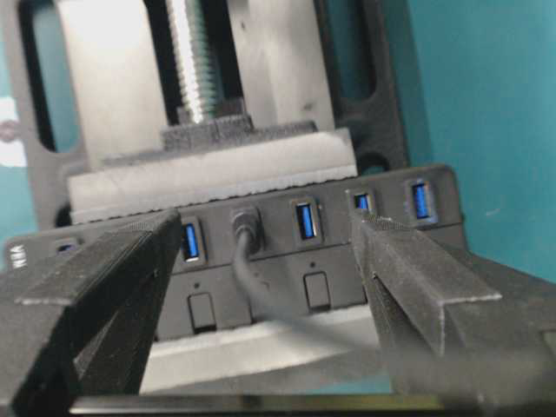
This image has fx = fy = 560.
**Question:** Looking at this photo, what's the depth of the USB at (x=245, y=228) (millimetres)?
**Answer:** From the viewpoint of this photo, the USB at (x=245, y=228) is 184 mm away.

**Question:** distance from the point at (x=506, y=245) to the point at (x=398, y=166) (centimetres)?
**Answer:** The vector from the point at (x=506, y=245) to the point at (x=398, y=166) has a length of 6.5 cm.

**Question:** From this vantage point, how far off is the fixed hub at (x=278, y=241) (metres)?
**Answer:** The fixed hub at (x=278, y=241) appears at a camera distance of 0.199 m.

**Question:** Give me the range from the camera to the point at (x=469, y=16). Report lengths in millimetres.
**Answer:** The point at (x=469, y=16) appears at a camera distance of 254 mm.

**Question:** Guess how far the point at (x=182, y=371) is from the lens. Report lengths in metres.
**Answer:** From the viewpoint of this photo, the point at (x=182, y=371) is 0.200 m away.

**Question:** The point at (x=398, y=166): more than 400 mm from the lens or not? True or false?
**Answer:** false

